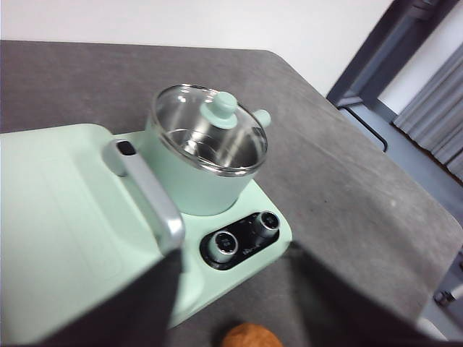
Does the lid have to be shifted right or left in the frame to come in line with the gripper?
1. left 2. right
-> 2.
To widen the gripper's gap from the knob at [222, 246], is a move to the left or to the right needed?
1. right 2. left
-> 1.
To get to the knob, does the lid need to travel up or down in the frame?
1. down 2. up
-> 1.
